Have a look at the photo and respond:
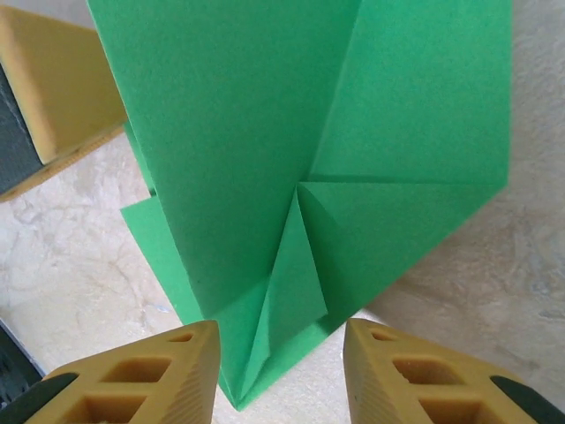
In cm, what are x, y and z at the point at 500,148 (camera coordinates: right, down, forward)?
(4.8, -1.3, 7.6)

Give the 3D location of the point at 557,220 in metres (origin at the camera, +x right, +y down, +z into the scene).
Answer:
(0.059, 0.002, 0.073)

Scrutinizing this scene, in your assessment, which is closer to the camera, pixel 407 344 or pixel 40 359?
pixel 407 344

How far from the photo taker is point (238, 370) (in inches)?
4.83

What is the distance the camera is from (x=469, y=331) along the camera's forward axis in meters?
0.088

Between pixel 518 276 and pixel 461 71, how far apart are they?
48 mm

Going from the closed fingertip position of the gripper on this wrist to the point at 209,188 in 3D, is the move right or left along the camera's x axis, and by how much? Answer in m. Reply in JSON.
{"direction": "left", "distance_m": 0.018}

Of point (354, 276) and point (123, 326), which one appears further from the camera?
point (123, 326)

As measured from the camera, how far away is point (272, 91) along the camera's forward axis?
0.275 feet

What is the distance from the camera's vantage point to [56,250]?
0.221m

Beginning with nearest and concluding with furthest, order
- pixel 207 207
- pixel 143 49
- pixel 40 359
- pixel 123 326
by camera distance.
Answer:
pixel 143 49
pixel 207 207
pixel 123 326
pixel 40 359

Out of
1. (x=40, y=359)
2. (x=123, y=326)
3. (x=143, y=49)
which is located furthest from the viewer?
(x=40, y=359)

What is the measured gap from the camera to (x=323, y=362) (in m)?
0.116

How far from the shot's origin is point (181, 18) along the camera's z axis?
6.9 centimetres

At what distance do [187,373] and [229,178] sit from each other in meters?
0.045

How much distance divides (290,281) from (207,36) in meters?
0.067

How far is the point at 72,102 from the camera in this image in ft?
0.278

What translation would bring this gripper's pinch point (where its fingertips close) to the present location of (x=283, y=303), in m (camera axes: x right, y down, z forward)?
(0.000, -0.006, 0.011)

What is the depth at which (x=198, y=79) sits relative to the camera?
0.244 ft

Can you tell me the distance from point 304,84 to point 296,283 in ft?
0.180

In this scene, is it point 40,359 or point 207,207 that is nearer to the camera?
point 207,207

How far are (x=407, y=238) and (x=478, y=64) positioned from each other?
0.136 feet

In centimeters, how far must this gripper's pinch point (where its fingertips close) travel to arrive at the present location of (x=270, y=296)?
1.5

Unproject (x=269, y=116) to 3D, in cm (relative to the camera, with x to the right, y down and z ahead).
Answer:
(-0.3, -2.3, 8.6)

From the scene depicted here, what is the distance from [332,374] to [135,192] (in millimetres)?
113

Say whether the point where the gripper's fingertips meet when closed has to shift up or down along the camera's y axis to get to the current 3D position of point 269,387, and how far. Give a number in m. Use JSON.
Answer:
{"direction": "down", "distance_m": 0.035}

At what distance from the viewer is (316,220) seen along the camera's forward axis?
95 mm
